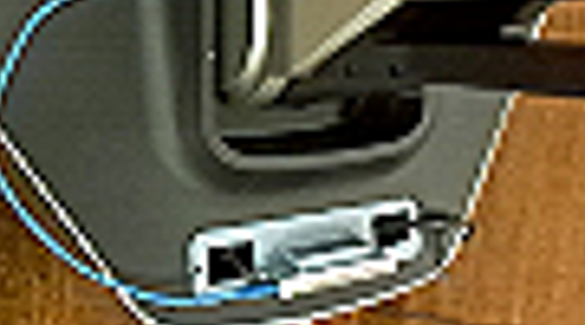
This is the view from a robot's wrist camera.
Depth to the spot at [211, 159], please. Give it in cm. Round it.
Roughly 42 cm.
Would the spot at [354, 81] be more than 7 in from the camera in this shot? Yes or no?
Yes.
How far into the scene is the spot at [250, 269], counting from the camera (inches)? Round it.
It's 18 in away.
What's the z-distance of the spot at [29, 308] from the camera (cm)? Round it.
It's roughly 71 cm from the lens.
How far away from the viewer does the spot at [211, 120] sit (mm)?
The camera is 399 mm from the spot at [211, 120].
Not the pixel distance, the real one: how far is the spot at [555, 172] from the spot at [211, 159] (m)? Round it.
Roughly 0.95 m in a straight line.
